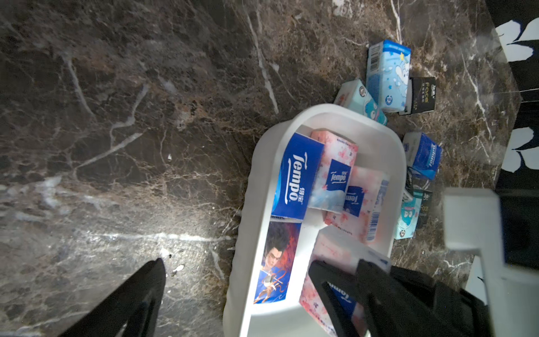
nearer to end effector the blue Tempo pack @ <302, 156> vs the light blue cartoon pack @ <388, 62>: blue Tempo pack
